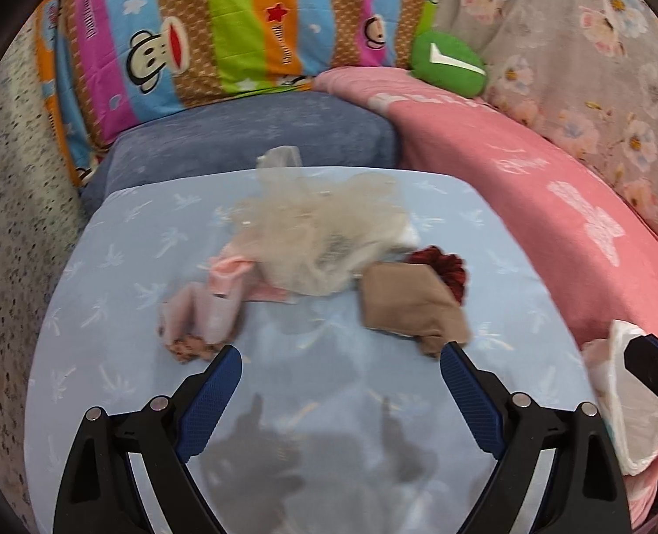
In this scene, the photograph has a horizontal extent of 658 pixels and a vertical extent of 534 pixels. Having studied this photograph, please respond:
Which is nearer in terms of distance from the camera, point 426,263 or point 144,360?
point 144,360

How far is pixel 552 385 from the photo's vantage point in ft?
0.623

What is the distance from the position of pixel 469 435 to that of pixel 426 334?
0.098 metres

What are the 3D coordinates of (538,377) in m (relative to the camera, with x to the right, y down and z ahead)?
(0.213, 0.114, 0.197)

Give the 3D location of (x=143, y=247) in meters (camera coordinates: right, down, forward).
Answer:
(-0.233, -0.025, 0.280)

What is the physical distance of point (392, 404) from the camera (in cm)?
18.9

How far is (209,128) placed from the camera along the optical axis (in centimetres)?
54.0

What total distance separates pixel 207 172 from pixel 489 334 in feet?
1.639

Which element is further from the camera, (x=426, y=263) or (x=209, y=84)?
(x=209, y=84)

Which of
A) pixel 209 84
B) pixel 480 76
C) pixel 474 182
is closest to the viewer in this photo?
pixel 474 182

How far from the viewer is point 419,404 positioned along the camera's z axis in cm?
18.8

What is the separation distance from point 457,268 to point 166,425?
10.53 inches

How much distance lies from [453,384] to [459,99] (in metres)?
1.012

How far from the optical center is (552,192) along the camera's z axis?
14.74 inches

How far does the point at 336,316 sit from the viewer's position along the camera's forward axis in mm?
238

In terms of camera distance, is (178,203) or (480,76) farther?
(480,76)

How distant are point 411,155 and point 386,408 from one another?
0.609 meters

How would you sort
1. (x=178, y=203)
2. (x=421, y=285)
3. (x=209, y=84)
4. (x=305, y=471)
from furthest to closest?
(x=209, y=84) → (x=178, y=203) → (x=421, y=285) → (x=305, y=471)

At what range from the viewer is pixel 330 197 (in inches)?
8.46

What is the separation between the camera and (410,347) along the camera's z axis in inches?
8.75

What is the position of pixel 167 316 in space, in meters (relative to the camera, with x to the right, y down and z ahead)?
(-0.133, 0.040, 0.190)

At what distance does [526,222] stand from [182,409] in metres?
0.532

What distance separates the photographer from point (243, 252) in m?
0.195
